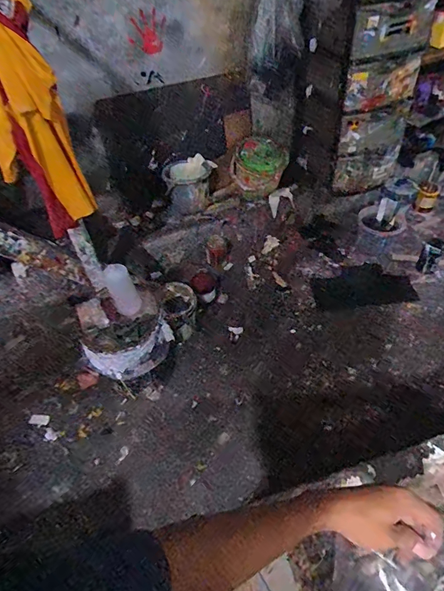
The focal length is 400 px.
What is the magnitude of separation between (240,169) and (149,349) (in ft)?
3.654

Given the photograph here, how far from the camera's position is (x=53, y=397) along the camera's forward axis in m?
1.634

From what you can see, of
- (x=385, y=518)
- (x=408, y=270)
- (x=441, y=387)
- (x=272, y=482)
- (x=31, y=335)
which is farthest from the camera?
(x=408, y=270)

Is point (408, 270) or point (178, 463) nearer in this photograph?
point (178, 463)

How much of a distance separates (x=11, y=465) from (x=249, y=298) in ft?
3.739

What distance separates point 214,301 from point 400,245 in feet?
3.257

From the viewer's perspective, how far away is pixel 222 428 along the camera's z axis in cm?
153.2

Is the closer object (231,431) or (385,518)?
(385,518)

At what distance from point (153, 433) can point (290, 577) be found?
0.956 m

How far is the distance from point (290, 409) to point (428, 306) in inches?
33.25

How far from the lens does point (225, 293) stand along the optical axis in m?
1.904

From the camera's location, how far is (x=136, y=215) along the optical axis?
2.130 m

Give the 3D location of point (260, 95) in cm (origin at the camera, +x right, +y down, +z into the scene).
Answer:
(19.3, -98.9, 193.2)

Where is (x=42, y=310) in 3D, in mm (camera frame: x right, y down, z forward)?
(-816, 65, 1847)

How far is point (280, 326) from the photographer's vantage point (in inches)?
72.43

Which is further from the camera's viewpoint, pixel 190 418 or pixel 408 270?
pixel 408 270

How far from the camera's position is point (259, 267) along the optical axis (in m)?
2.045

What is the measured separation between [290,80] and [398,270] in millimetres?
1073

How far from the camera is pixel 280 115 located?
2.004 metres

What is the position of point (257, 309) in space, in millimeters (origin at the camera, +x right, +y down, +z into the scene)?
(165, 64, 1889)

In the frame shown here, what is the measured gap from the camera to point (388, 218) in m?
2.110

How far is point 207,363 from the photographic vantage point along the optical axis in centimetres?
167.2

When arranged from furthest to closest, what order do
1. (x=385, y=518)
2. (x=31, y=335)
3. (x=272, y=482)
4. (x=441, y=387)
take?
1. (x=31, y=335)
2. (x=441, y=387)
3. (x=272, y=482)
4. (x=385, y=518)
